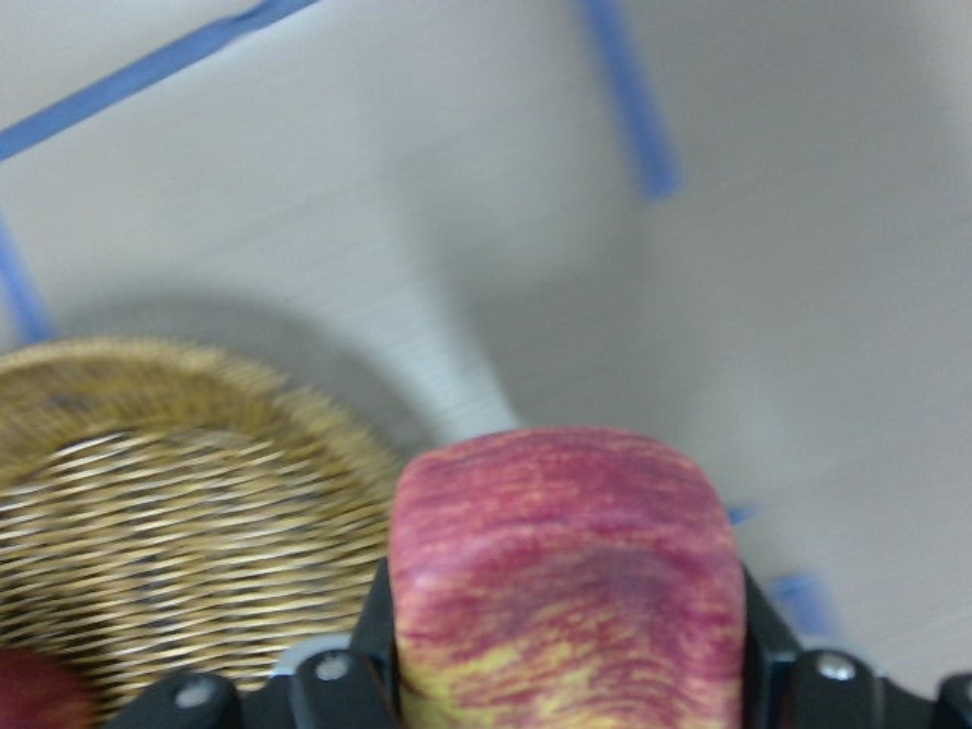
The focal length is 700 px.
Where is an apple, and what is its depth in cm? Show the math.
Pixel: (568, 593)
Edges: (391, 577), (741, 577)
Apparent span = 741 - 391 = 350 px
Physical span: about 6.1 cm
Depth = focal length * physical span / apparent span = 700 * 6.1 / 350 = 12.2 cm
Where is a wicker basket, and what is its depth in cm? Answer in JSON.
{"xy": [193, 504], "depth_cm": 26.0}
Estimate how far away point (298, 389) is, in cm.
23.5
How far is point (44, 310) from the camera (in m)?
0.26
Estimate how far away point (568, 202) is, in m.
0.25
